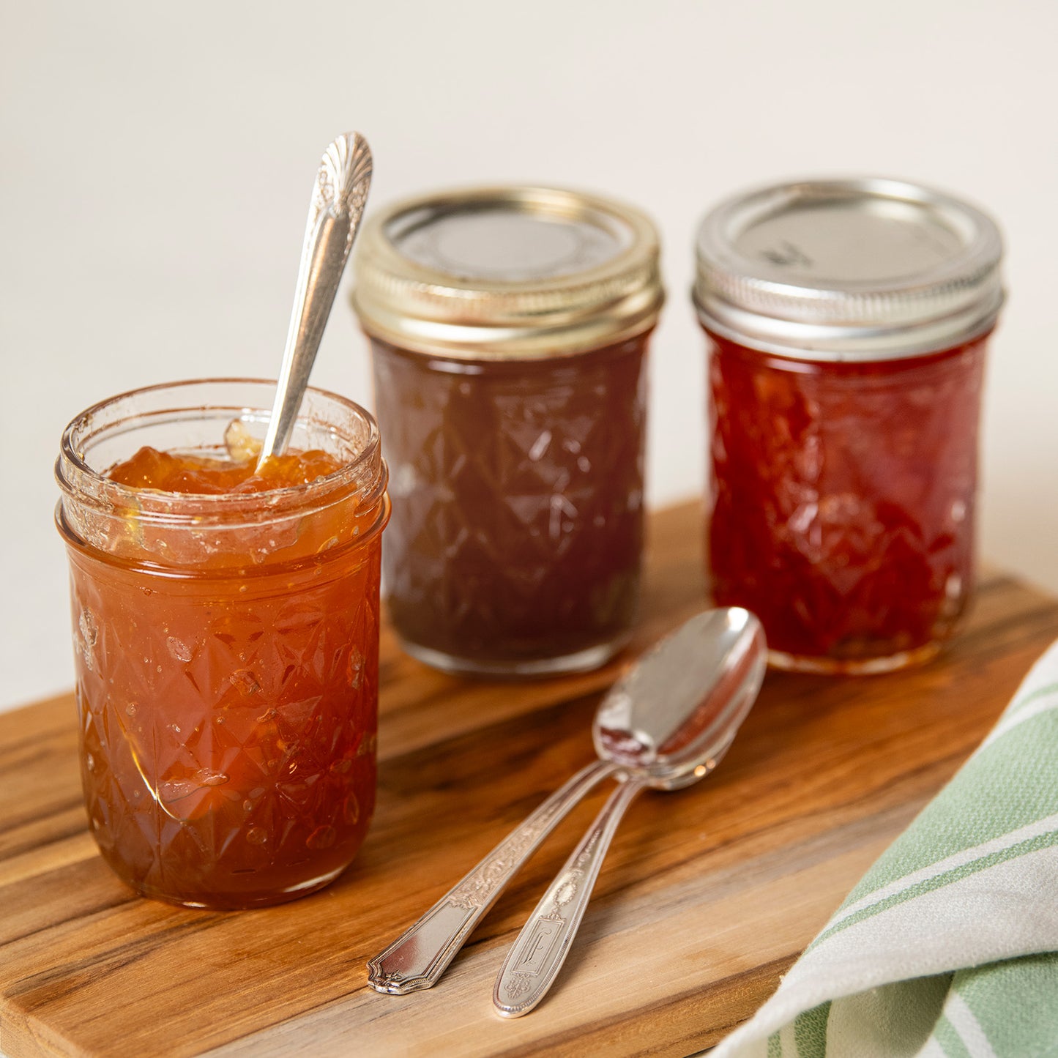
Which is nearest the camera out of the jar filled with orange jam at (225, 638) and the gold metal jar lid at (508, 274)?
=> the jar filled with orange jam
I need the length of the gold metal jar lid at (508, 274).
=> 0.07 metres
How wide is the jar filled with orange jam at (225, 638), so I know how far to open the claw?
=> 0.06 metres
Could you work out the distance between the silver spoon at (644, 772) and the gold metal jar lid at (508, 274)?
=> 0.12 metres
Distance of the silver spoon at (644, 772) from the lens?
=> 0.56 metres
